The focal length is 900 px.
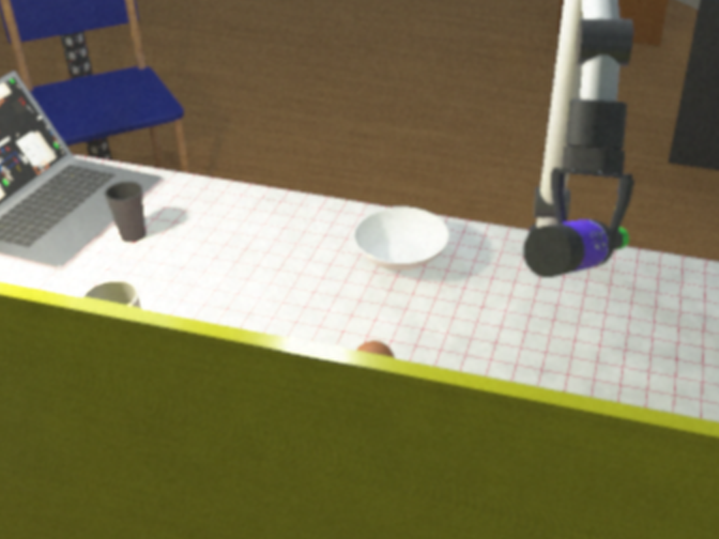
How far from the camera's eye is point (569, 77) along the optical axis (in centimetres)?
135.8

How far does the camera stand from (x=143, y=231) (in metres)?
1.700

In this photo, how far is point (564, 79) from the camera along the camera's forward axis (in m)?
1.364

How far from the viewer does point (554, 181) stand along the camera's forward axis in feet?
3.600

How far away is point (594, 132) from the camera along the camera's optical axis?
103.4 centimetres

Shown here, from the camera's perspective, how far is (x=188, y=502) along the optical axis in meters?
1.169

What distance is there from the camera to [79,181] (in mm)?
1850

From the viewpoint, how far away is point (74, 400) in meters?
1.115

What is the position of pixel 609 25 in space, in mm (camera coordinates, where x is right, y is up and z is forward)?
(296, 289, 1027)

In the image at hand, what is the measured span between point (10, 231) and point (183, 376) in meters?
0.841

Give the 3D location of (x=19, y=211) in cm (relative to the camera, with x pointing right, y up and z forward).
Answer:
(-63.1, 11.3, 177.0)
